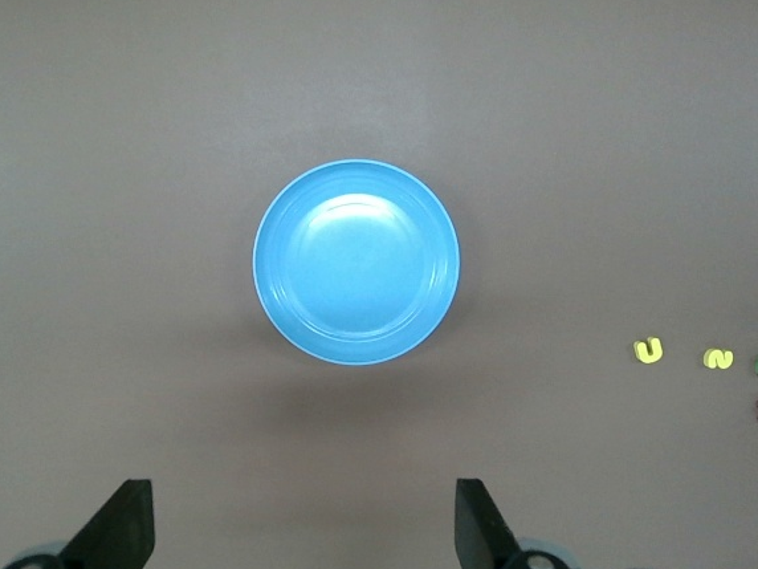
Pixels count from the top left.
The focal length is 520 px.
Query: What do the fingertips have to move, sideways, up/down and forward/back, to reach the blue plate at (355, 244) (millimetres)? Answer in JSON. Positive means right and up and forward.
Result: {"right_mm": 27, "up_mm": 82, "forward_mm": 351}
